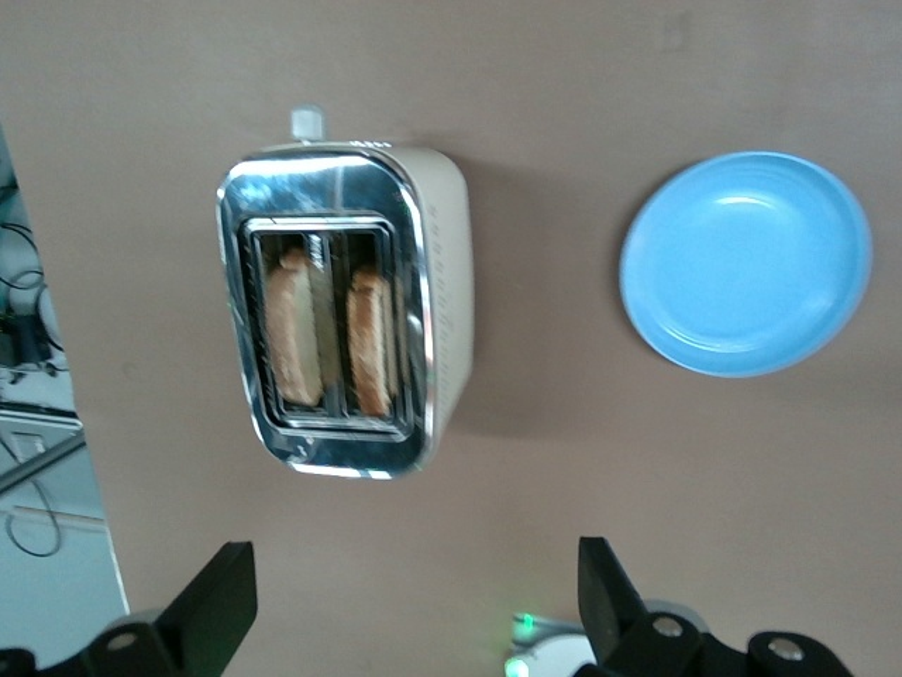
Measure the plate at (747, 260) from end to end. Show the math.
Actual span ~ 20.3 cm
Edges: (622, 263), (870, 263)
Apparent span = 870 - 622 = 248 px
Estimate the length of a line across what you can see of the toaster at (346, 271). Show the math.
Actual span ~ 24.9 cm
Edges: (340, 142), (356, 476)
Apparent span = sqrt((356 - 340)**2 + (476 - 142)**2) = 334 px
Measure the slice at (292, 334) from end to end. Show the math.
Actual span ~ 10.4 cm
Edges: (284, 255), (299, 404)
Apparent span = sqrt((299 - 284)**2 + (404 - 255)**2) = 150 px
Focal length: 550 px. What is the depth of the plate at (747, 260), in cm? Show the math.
Distance from the camera = focal length * actual span / apparent span = 550 * 20.3 / 248 = 45.0 cm
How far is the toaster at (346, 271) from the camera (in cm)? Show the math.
Distance from the camera = focal length * actual span / apparent span = 550 * 24.9 / 334 = 41.0 cm
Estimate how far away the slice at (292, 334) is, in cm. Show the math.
Distance from the camera = focal length * actual span / apparent span = 550 * 10.4 / 150 = 38.1 cm
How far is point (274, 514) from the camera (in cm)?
69.9
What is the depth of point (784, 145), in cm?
45.7
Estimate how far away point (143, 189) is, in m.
0.58
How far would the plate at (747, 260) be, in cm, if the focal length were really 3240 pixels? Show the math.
Distance from the camera = focal length * actual span / apparent span = 3240 * 20.3 / 248 = 265.2 cm
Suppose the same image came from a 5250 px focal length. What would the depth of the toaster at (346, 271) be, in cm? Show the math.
Distance from the camera = focal length * actual span / apparent span = 5250 * 24.9 / 334 = 391.4 cm
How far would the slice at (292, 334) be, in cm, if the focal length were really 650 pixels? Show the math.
Distance from the camera = focal length * actual span / apparent span = 650 * 10.4 / 150 = 45.1 cm
